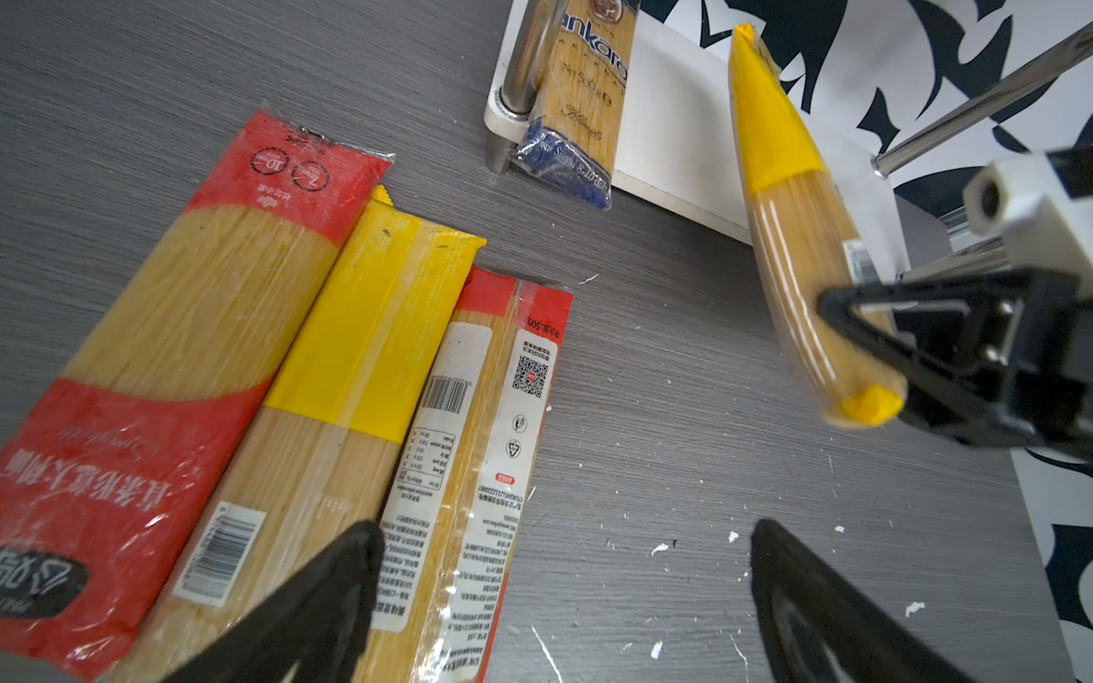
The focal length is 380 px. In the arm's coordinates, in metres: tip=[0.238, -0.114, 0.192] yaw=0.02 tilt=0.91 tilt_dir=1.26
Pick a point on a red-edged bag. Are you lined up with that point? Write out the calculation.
Red-edged bag: pixel (491, 414)
Going straight down, the gripper lands at: (455, 515)
Gap right in the image ≈ 0.018 m
Gap up in the image ≈ 0.055 m
Image right, in the arm's axes = (cos(yaw), sin(yaw)) = (cos(0.02), sin(0.02)) = (1.000, 0.020)
Image up, in the arm's axes = (-sin(yaw), cos(yaw)) = (-0.020, 1.000)
Move = gap right × image right + gap up × image up = 0.018 × (1.000, 0.020) + 0.055 × (-0.020, 1.000) = (0.017, 0.055) m
New position = tip + move = (0.238, -0.114) + (0.017, 0.055) = (0.255, -0.059) m
Distance to move = √(0.017² + 0.055²) = 0.058 m
Lined up (within 0.02 m)? 0.058 ≥ 0.02, so no
